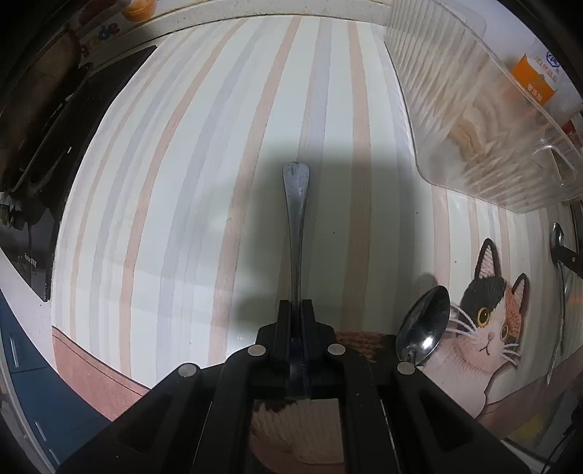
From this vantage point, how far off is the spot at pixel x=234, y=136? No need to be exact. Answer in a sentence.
In camera coordinates, the spot at pixel x=234, y=136 has a depth of 19 cm.

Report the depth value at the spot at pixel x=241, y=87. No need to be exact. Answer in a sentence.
The z-distance from the camera to the spot at pixel x=241, y=87 is 20 cm.

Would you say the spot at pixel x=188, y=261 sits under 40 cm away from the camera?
yep

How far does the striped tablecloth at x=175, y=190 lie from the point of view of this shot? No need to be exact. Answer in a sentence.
Measured from the camera, the striped tablecloth at x=175, y=190 is 18 cm away.

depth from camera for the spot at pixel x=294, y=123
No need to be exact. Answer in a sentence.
The spot at pixel x=294, y=123 is at a depth of 19 cm.

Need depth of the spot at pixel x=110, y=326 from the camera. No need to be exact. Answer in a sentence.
Relative to the camera, the spot at pixel x=110, y=326 sits at a depth of 16 cm.

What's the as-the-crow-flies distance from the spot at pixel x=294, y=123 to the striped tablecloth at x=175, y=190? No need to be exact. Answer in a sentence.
The striped tablecloth at x=175, y=190 lies at a distance from the spot at pixel x=294, y=123 of about 13 cm.

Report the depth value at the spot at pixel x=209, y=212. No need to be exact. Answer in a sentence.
The depth of the spot at pixel x=209, y=212 is 17 cm.

